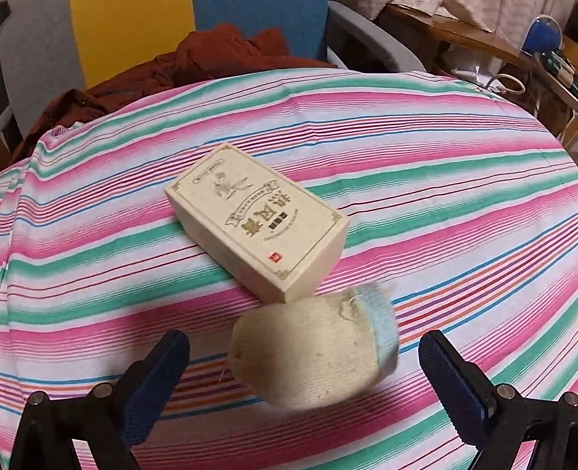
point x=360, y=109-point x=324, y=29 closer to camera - point x=360, y=109
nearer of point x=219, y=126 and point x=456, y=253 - point x=456, y=253
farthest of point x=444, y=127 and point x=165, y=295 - point x=444, y=127
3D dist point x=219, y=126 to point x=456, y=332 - 10.3 inches
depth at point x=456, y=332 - 5.8 inches
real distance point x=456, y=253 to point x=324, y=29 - 30.5 inches
